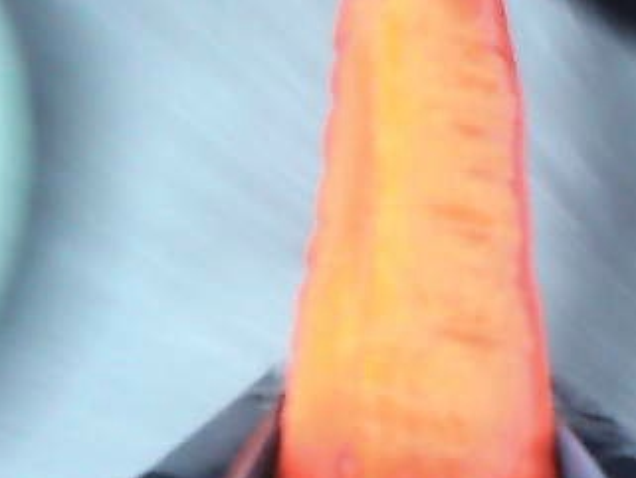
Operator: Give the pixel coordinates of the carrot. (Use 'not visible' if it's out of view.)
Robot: column 417, row 342
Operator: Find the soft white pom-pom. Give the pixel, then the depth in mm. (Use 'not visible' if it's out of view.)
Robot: not visible
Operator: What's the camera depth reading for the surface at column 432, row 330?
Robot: About 99 mm from the camera.
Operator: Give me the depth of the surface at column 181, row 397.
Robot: Somewhere near 216 mm.
